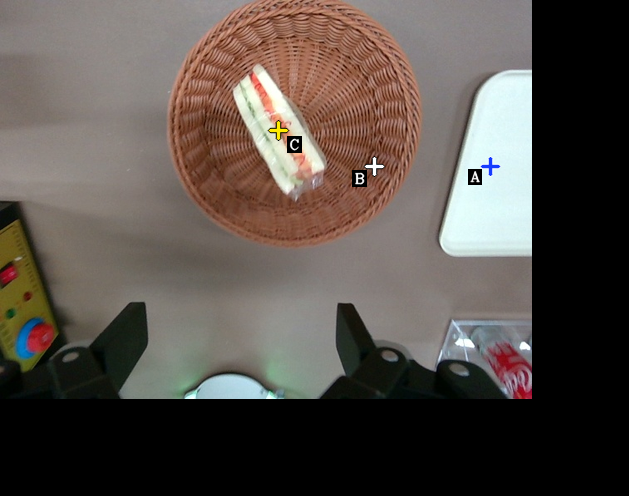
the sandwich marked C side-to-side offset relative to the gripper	23 mm right
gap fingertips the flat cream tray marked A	440 mm
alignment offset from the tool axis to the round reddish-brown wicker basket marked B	153 mm right, 57 mm up
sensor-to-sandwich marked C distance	332 mm
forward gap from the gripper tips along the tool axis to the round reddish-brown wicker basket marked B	270 mm
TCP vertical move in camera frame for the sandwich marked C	Up
